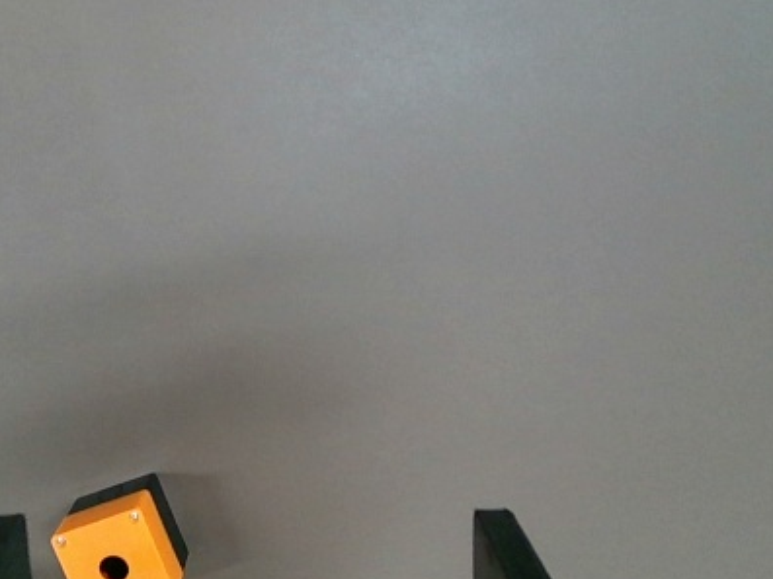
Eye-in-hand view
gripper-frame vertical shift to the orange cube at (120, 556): down 21.2 centimeters
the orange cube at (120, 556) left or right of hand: left
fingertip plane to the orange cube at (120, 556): 37.0 centimeters
